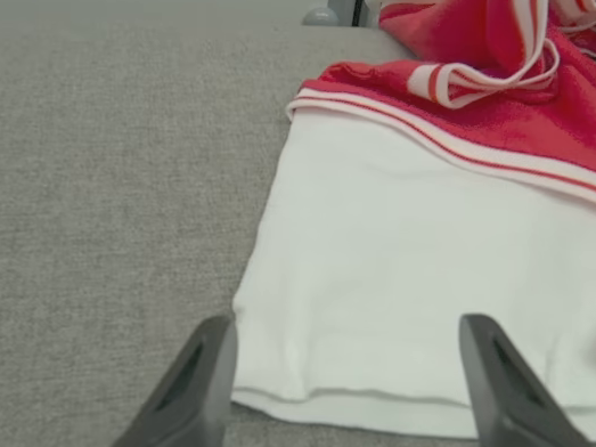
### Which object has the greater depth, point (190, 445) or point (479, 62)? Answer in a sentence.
Between point (190, 445) and point (479, 62), the object deeper in the scene is point (479, 62).

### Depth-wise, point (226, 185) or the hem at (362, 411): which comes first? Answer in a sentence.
Looking at point (226, 185) and the hem at (362, 411), the camera sits closer to the hem at (362, 411).

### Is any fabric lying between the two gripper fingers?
Yes, white fabric lies between the gripper fingers.

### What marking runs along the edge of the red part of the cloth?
It has white trim with a red stripe running through it.

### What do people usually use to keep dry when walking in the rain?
An umbrella or a raincoat

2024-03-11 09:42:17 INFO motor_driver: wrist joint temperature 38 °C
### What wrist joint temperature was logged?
38 °C

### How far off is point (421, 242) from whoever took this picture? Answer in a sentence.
From where the picture was taken, point (421, 242) is about 16.0 cm away.

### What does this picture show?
A gripper's two dark fingers are over a white and red garment or cloth lying on a grey surface.

